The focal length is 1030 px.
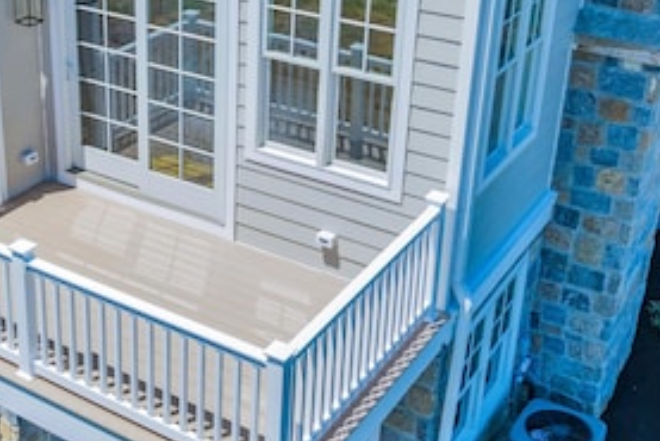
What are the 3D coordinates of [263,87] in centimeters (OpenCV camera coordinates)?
(-48, -95, 730)

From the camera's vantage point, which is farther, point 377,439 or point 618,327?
point 618,327

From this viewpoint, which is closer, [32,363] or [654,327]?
[32,363]

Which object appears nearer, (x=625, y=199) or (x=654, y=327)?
(x=625, y=199)

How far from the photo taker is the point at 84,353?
21.0 ft

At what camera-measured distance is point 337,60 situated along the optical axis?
6956 mm

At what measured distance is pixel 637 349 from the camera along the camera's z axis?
11.0m

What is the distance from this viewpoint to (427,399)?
7.75 metres

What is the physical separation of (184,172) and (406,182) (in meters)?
1.92

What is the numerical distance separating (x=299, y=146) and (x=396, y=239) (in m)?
1.11

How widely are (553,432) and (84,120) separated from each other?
4892mm

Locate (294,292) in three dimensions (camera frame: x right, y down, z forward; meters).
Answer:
(-0.27, 0.50, 7.45)

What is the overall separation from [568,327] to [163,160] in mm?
4136

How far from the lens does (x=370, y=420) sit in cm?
665

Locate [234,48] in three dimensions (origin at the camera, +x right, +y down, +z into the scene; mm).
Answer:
(-673, -1217, 7201)

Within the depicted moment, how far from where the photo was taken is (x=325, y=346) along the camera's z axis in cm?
603

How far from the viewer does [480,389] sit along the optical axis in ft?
29.2

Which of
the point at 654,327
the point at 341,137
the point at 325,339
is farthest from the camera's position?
the point at 654,327

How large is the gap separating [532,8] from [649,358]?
4.65 meters

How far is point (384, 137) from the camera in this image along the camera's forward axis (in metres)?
7.13

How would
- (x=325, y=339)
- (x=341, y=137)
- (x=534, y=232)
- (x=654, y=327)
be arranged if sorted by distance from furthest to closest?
(x=654, y=327) > (x=534, y=232) > (x=341, y=137) > (x=325, y=339)

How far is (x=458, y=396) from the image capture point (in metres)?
8.09

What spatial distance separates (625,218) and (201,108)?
12.8 ft
